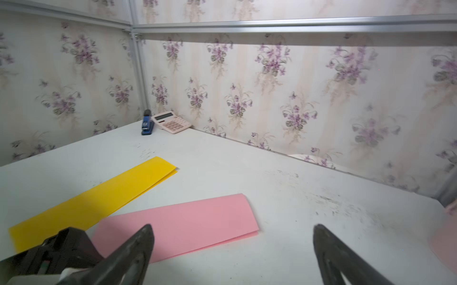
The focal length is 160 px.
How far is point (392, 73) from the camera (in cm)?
44.9
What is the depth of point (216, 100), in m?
0.720
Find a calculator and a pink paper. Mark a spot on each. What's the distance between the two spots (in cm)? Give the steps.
Calculator: pixel (169, 122), depth ≈ 73.5 cm
Pink paper: pixel (199, 225), depth ≈ 31.9 cm
Difference across the image ≈ 32.3 cm
Depth difference = 73.5 − 31.9 = 41.6 cm
Total distance = √(difference across the image² + depth difference²) = √(32.3² + 41.6²) = 52.7 cm
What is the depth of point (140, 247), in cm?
8.4
